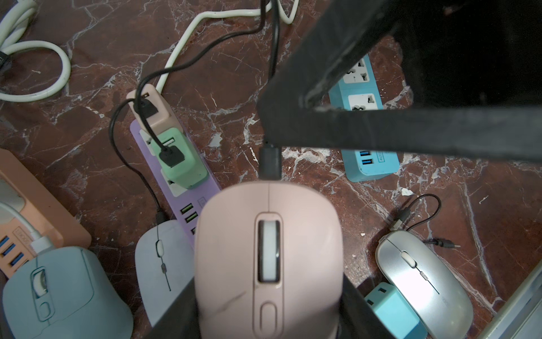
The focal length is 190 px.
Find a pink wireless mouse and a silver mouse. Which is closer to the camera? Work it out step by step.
Pink wireless mouse: at (268, 257), depth: about 6.3 cm
Silver mouse: at (411, 266), depth: about 19.7 cm
Depths: 6.3 < 19.7
Closer to the camera: pink wireless mouse
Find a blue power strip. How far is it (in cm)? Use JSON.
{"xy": [354, 94], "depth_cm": 23.5}
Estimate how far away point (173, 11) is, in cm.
29.0
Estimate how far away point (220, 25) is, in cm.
28.8
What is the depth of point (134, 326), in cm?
19.1
